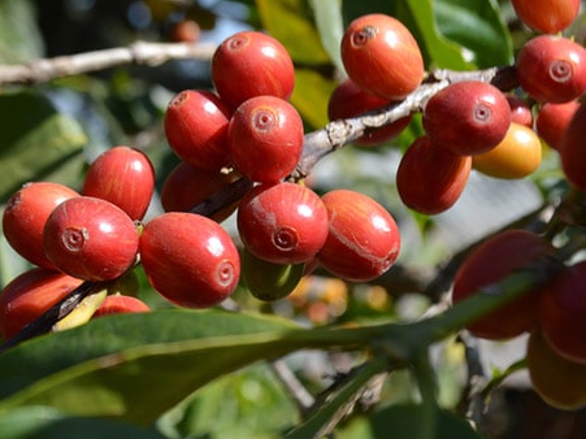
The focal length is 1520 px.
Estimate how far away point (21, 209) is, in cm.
21.6
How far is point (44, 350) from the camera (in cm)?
18.4
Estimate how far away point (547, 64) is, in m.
0.219
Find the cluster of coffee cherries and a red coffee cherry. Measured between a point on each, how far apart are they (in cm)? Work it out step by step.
Cluster of coffee cherries: pixel (190, 214), depth ≈ 20.7 cm
Red coffee cherry: pixel (494, 272), depth ≈ 19.2 cm
Gap across the image ≈ 3.8 cm
Depth gap = 20.7 - 19.2 = 1.5 cm
Straight-line distance = √(gap across the image² + depth gap²) = √(3.8² + 1.5²) = 4.1 cm
